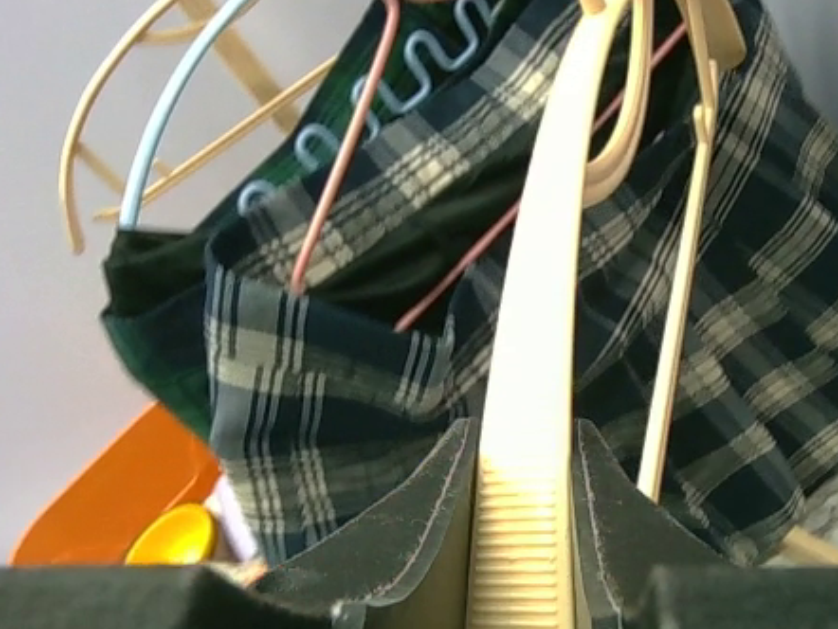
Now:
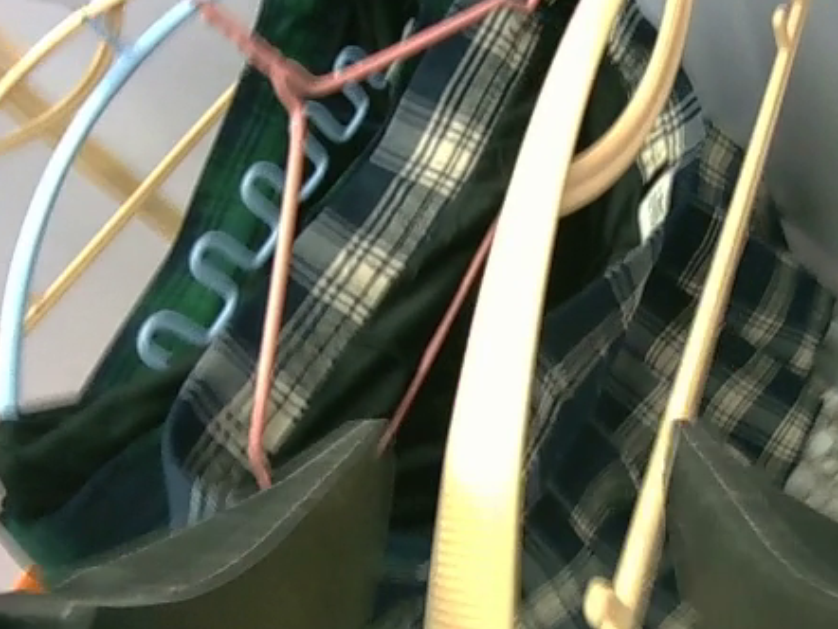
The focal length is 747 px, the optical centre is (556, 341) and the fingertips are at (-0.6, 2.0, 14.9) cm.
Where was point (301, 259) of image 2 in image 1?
[384, 144]
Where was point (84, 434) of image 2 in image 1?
[179, 257]
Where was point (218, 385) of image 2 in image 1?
[278, 217]
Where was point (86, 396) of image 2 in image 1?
[191, 233]
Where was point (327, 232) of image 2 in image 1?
[412, 128]
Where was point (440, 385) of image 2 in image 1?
[478, 279]
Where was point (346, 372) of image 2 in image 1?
[392, 242]
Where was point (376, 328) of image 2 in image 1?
[429, 213]
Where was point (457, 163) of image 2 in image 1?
[542, 95]
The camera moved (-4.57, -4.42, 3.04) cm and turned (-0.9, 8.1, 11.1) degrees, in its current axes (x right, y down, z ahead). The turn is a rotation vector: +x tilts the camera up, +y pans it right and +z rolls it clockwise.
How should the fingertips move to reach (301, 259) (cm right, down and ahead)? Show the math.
Same point in image 1: (384, 144)
Lens distortion: small
With the camera's turn undone = (384, 144) rotated by (0.9, -8.1, -11.1) degrees = (229, 171)
Disparity in y = 171 − 259 = -88 px
Pixels from centre = 171 − 341 = -170 px
Depth = (focal length × move down − pixels from centre × move ahead) ÷ disparity = (747 × (-4.42) − (-170) × 3.04) ÷ (-88) = (-3301.74 − (-516.8)) ÷ (-88) = -2784.94 ÷ (-88) = 31.6 cm
Right of the camera = (x − centre x) × depth ÷ focal length = (301 − 556) × 31.6 ÷ 747 = -10.8 cm
Down from the camera = (y − centre y) × depth ÷ focal length = (259 − 341) × 31.6 ÷ 747 = -3.5 cm
From the fingertips = (right, down, depth) − fingertips = (-10.8, -3.5, 31.6) − (-0.6, 2.0, 14.9) = (-10.2, -5.5, 16.7) cm
Would closing now pinch that exact spot? no
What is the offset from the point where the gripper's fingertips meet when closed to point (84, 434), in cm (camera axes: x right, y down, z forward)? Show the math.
Same point in image 1: (179, 257)
Lens distortion: small
With the camera's turn undone = (179, 257) rotated by (0.9, -8.1, -11.1) degrees = (24, 329)
Disparity in y = 329 − 434 = -105 px
Pixels from centre = 329 − 341 = -12 px
Depth = (focal length × move down − pixels from centre × move ahead) ÷ disparity = (747 × (-4.42) − (-12) × 3.04) ÷ (-105) = (-3301.74 − (-36.48)) ÷ (-105) = -3265.26 ÷ (-105) = 31.1 cm
Right of the camera ≈ -20.0 cm
Down from the camera ≈ 3.9 cm
From the fingertips = (right, down, depth) − fingertips = (-20.0, 3.9, 31.1) − (-0.6, 2.0, 14.9) = (-19.4, 1.9, 16.2) cm
Would closing now pinch that exact spot? no
